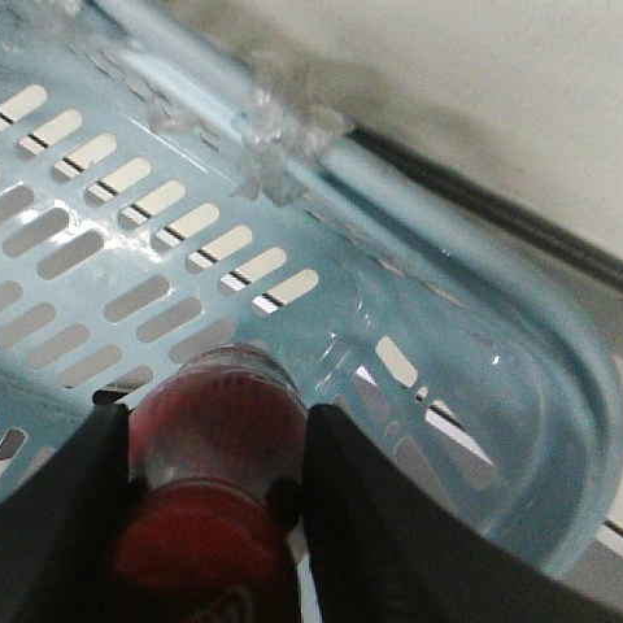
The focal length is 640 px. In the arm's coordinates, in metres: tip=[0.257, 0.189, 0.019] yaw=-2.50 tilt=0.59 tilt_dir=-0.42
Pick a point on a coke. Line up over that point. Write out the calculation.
Coke: pixel (218, 430)
Spot straight below the gripper: (217, 450)
Error right in the image ≈ 0.002 m
Error up in the image ≈ 0.004 m
Image right, in the arm's axes = (cos(yaw), sin(yaw)) = (cos(-2.50), sin(-2.50)) = (-0.801, -0.598)
Image up, in the arm's axes = (-sin(yaw), cos(yaw)) = (0.598, -0.801)
Move = error right · image right + error up · image up = 0.002 · (-0.801, -0.598) + 0.004 · (0.598, -0.801) = (0.001, -0.004) m
Goal = tip + move = (0.257, 0.189) + (0.001, -0.004) = (0.258, 0.185) m
Length of the move = √(0.001² + (-0.004)²) = 0.004 m
Already lined up (within 0.02 m)? 0.004 < 0.02, so yes
